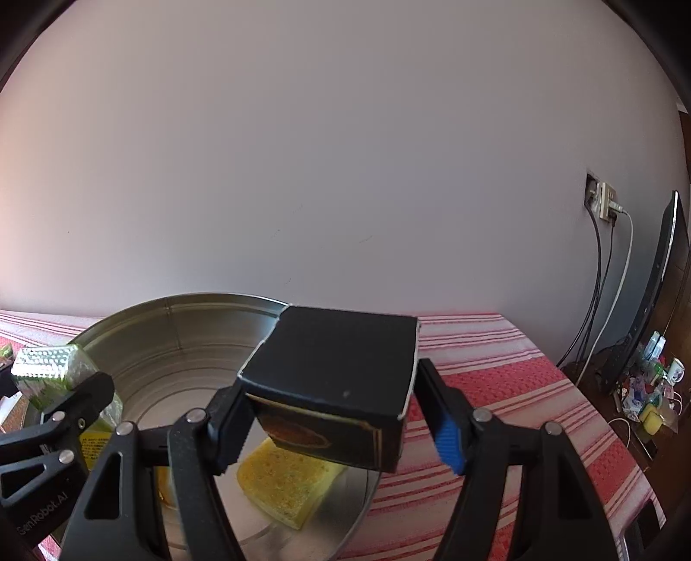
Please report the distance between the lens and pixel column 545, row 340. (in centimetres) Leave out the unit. 47.0
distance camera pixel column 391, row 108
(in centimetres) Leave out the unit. 24.4
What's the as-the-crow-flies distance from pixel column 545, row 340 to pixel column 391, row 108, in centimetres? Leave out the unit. 57.6
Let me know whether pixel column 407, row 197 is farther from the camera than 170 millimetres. Yes.
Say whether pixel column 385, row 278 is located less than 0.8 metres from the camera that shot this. Yes.
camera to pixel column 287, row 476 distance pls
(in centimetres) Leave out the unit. 12.6
